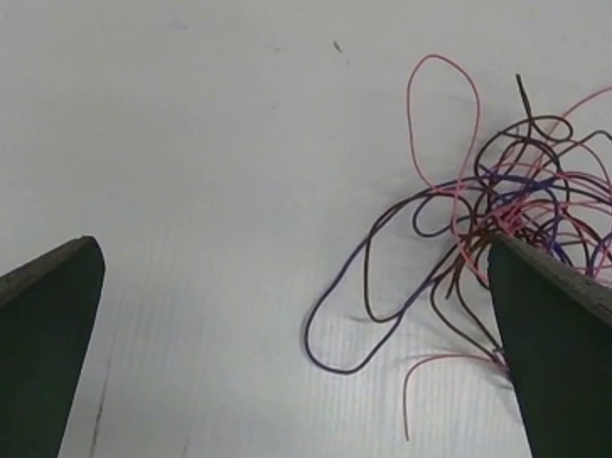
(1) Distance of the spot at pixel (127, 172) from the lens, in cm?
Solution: 32.7
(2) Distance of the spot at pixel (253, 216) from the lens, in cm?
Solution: 33.3
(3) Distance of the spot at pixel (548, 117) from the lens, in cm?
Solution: 34.5
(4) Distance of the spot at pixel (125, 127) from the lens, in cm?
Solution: 33.2
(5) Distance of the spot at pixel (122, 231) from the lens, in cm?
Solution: 32.2
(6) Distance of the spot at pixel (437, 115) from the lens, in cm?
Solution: 35.8
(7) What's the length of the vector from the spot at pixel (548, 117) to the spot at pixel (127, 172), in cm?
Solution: 22.1
